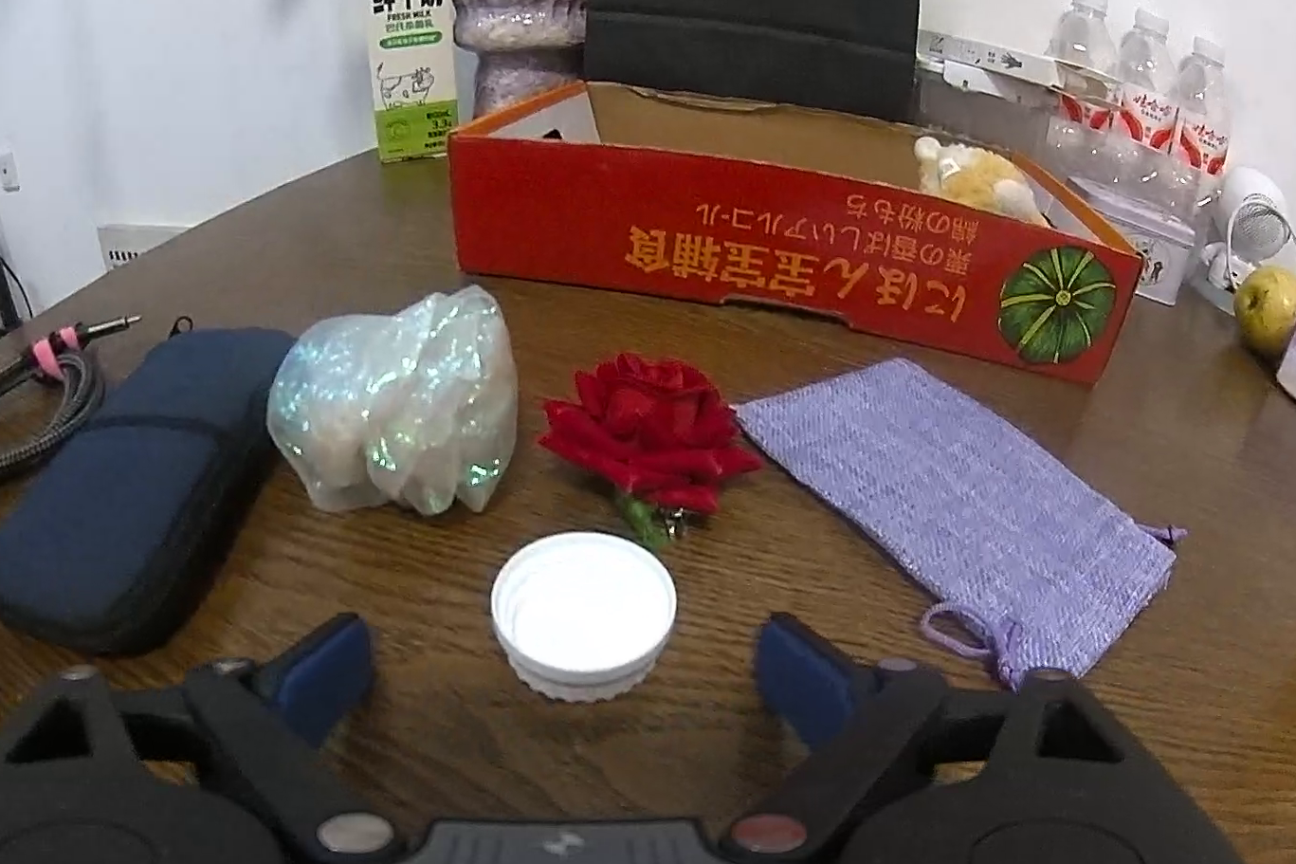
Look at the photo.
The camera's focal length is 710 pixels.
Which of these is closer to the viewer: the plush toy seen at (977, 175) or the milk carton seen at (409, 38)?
That would be the plush toy.

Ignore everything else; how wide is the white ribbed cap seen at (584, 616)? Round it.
Looks like 0.04 metres.

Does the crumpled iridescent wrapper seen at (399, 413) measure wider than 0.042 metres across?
yes

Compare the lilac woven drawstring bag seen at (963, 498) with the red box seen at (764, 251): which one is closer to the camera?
That's the lilac woven drawstring bag.

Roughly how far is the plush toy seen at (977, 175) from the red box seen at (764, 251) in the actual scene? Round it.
The distance is about 0.11 metres.

